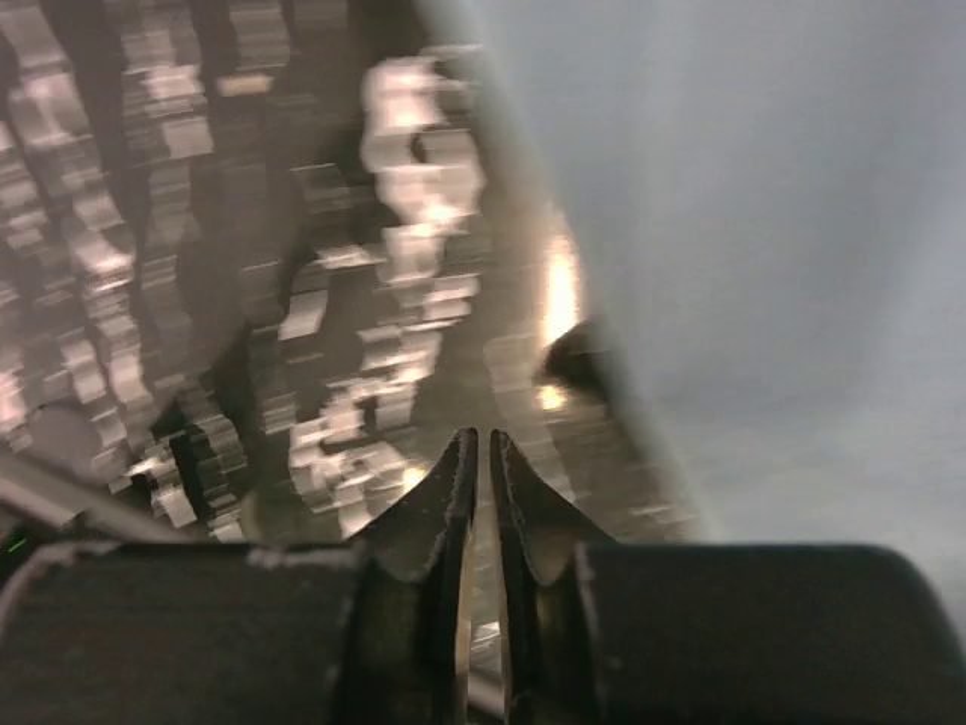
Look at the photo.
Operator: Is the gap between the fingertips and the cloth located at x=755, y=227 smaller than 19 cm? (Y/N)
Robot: Y.
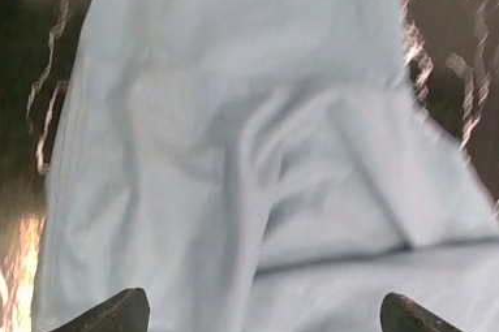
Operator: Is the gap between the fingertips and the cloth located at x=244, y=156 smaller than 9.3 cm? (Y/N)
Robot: N.
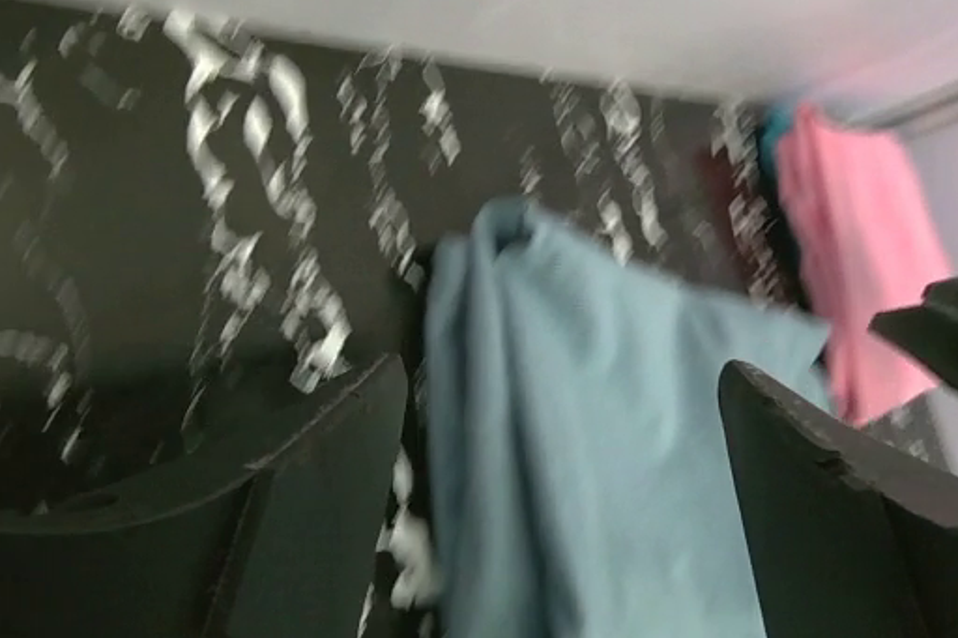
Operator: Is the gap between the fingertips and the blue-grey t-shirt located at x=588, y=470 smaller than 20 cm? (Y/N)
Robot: Y.
